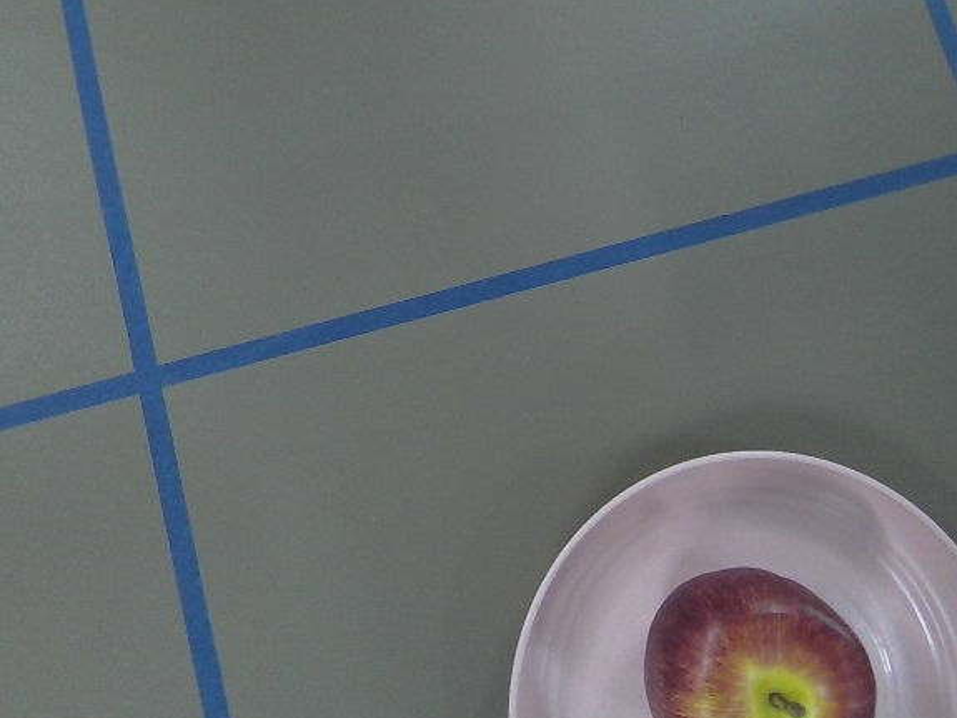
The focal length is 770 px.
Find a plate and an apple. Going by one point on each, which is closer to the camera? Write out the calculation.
Plate: at (804, 518), depth ≈ 33.1 cm
Apple: at (756, 672), depth ≈ 25.9 cm
Depths: 25.9 < 33.1
Closer to the camera: apple
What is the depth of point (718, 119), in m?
0.367
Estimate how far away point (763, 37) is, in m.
0.373
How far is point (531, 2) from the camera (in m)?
0.374
